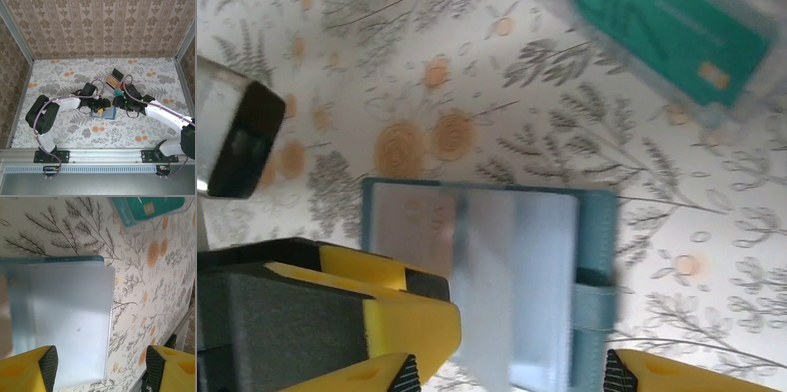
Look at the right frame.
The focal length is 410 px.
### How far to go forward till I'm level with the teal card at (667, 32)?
88 millimeters

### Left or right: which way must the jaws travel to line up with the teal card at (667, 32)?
right

